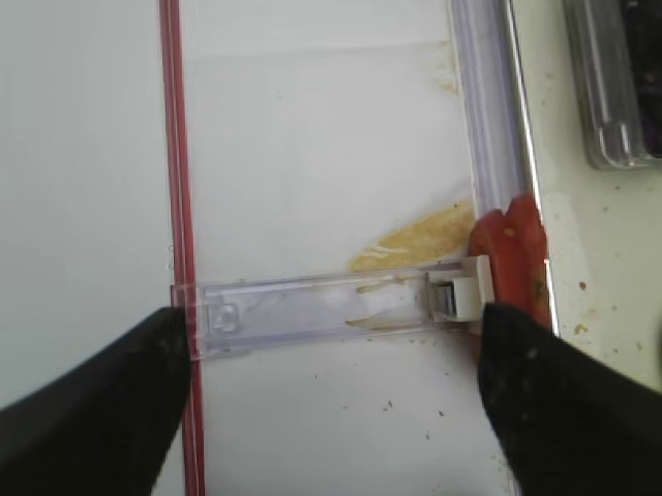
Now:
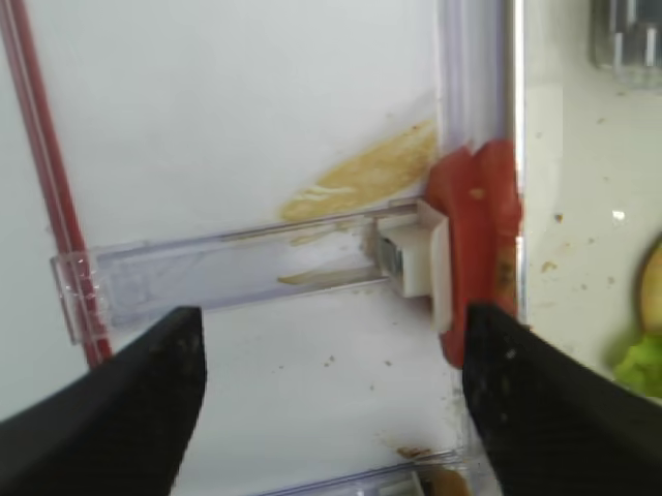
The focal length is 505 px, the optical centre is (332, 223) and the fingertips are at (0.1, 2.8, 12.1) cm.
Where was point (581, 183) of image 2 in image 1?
[598, 258]
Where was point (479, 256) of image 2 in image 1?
[517, 282]
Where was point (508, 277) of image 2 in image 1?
[541, 292]
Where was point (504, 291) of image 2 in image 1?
[538, 304]
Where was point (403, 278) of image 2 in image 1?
[455, 306]
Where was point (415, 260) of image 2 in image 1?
[465, 288]
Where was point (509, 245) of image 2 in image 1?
[539, 266]
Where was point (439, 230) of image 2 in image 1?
[482, 262]
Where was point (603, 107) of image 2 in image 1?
[605, 199]
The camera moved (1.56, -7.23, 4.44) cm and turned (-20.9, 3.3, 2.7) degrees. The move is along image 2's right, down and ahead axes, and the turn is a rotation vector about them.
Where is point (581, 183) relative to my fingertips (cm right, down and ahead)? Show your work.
Match in image 1: (598, 258)
Lens distortion: small
Corrected for the turn = (598, 258) rotated by (20.9, -3.3, -2.7) degrees = (570, 58)
Disparity in y = 58 - 183 = -125 px
Pixels from centre = 58 - 223 = -165 px
Depth = (focal length · move down - pixels from centre · move ahead) / disparity = (505 · (-7.23) - (-165) · 4.44) / (-125) = (-3651.15 - (-732.6)) / (-125) = -2918.55 / (-125) = 23.3 cm
Right of the camera = (x - centre x) · depth / focal length = (581 - 332) · 23.3 / 505 = 11.5 cm
Down from the camera = (y - centre y) · depth / focal length = (183 - 223) · 23.3 / 505 = -1.8 cm
From the fingertips = (right, down, depth) - fingertips = (11.5, -1.8, 23.3) - (0.1, 2.8, 12.1) = (11.4, -4.6, 11.2) cm
Between the fingers? no
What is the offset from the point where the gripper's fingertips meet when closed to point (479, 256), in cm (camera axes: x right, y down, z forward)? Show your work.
Match in image 1: (517, 282)
Lens distortion: small
Corrected for the turn = (517, 282) rotated by (20.9, -3.3, -2.7) degrees = (487, 87)
Disparity in y = 87 - 256 = -169 px
Pixels from centre = 87 - 223 = -136 px
Depth = (focal length · move down - pixels from centre · move ahead) / disparity = (505 · (-7.23) - (-136) · 4.44) / (-169) = (-3651.15 - (-603.84)) / (-169) = -3047.31 / (-169) = 18.0 cm
Right of the camera = (x - centre x) · depth / focal length = (479 - 332) · 18.0 / 505 = 5.2 cm
Down from the camera = (y - centre y) · depth / focal length = (256 - 223) · 18.0 / 505 = 1.2 cm
From the fingertips = (right, down, depth) - fingertips = (5.2, 1.2, 18.0) - (0.1, 2.8, 12.1) = (5.1, -1.6, 5.9) cm
Between the fingers? no
